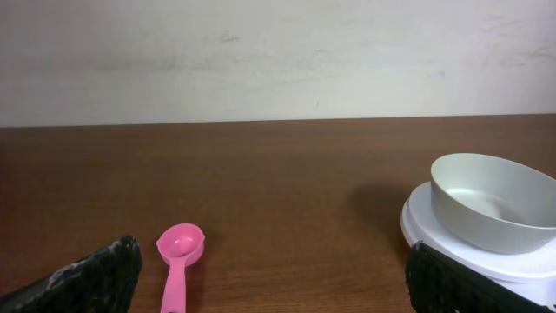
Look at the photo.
Question: The pink scoop, relative to the gripper: left side or right side? Return JSON.
Answer: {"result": "left"}

Question: The bowl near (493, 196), relative to the gripper: left side or right side? Return JSON.
Answer: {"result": "right"}

Question: fingertips to the pink scoop, forward component along the approach axis only, in cm? Roughly is fine. Return JSON.
Answer: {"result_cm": 16}

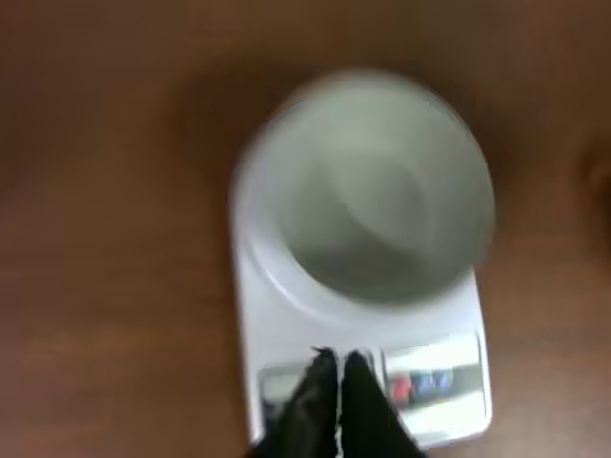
Question: The scale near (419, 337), relative to the gripper: left side or right side? Return JSON.
Answer: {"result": "right"}

Question: fingertips to the scale, forward component along the approach axis only, in cm? Roughly is fine. Return JSON.
Answer: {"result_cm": 13}

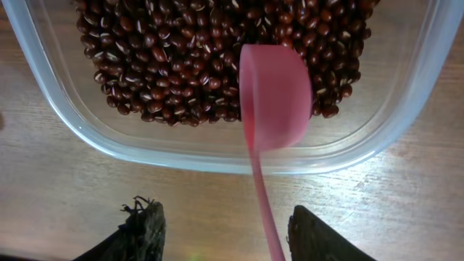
Question: The scoop, relative to the gripper: left side or right side? Return JSON.
Answer: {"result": "right"}

Question: fingertips to the scoop, forward component along the approach axis only, in cm? Roughly is fine. Return JSON.
Answer: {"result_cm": 2}

